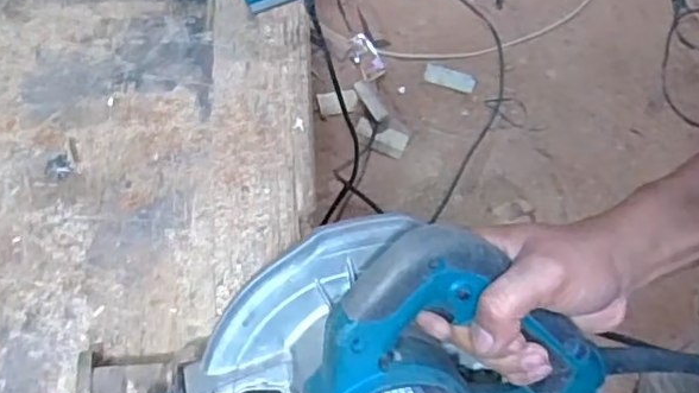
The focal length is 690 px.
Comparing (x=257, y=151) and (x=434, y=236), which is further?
(x=257, y=151)

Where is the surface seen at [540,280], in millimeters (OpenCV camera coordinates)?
(100, 44, 380)

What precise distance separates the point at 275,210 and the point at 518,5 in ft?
4.020

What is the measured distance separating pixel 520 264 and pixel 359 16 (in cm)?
121.3

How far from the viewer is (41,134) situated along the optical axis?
632 millimetres

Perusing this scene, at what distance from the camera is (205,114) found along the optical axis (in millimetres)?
665

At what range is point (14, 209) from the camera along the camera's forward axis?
0.604 m

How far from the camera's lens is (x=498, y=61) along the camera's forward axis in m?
1.552

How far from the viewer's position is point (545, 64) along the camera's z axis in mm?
1595

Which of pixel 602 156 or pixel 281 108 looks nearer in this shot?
pixel 281 108

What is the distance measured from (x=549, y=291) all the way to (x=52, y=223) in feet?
1.429

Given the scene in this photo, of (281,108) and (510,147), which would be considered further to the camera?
(510,147)

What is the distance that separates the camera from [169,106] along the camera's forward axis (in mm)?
662

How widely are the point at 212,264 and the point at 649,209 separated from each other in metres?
0.366

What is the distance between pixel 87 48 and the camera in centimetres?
66.9

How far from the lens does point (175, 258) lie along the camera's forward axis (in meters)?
0.618

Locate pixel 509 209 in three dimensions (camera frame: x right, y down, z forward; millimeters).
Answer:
(313, 22, 1402)

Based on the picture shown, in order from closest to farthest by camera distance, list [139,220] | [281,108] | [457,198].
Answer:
[139,220]
[281,108]
[457,198]

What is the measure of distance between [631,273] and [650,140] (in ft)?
4.194

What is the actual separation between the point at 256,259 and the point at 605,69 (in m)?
1.253

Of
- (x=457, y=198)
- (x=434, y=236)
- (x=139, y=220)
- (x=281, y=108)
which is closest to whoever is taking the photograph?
(x=434, y=236)

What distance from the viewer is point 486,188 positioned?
4.652 feet

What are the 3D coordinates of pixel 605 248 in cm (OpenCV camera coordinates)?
(14.3, 2.8, 40.4)
